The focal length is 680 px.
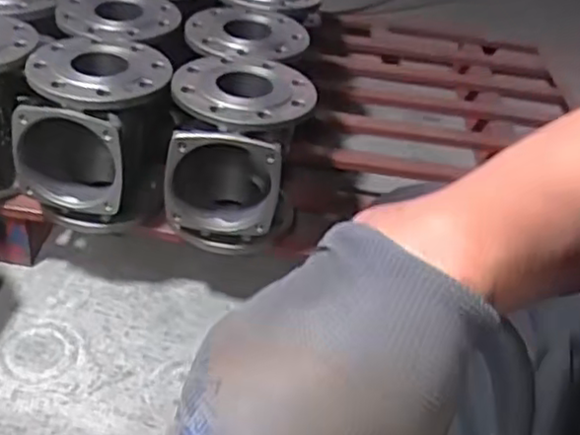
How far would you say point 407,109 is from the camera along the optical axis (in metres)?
1.571

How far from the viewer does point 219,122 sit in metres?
0.883

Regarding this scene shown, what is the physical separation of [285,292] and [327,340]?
3.4cm

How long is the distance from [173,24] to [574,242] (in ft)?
3.067

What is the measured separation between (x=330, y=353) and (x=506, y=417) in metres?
0.215

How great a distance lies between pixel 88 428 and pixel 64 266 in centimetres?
31.4

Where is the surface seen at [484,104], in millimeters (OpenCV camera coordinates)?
(456, -267, 1672)

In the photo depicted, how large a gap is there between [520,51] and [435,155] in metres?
0.719

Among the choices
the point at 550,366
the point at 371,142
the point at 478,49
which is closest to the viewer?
the point at 550,366

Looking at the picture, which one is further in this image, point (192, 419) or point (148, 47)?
point (148, 47)

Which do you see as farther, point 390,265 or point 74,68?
point 74,68

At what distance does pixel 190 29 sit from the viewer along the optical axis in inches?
43.01

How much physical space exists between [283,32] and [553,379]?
0.814 m

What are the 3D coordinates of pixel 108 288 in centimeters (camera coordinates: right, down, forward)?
(-29.5, 11.5, 108.1)

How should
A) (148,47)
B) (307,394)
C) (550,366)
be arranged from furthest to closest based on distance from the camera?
(148,47), (550,366), (307,394)

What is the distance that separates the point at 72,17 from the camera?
106.6cm

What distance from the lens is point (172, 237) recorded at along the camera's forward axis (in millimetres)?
1037

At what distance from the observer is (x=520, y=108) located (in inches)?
67.43

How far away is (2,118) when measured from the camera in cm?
99.5

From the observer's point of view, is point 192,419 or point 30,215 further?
point 30,215

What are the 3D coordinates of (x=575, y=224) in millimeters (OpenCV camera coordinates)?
(110, 3, 277)

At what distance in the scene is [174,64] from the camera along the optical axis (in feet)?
3.220

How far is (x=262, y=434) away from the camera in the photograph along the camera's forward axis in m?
0.216
